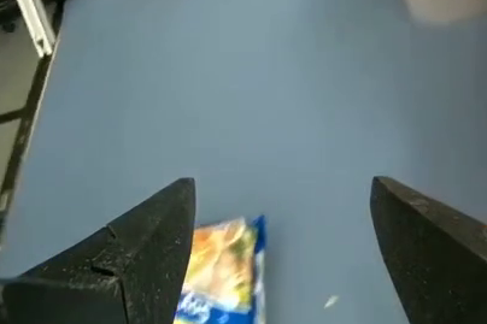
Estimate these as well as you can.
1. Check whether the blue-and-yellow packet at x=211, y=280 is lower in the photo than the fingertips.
Yes
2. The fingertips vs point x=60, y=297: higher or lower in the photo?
Higher
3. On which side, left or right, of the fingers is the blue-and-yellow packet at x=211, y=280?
Left
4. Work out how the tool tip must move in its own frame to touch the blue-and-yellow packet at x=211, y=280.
3.7 cm to the left, then 11.0 cm down, then 9.3 cm forward
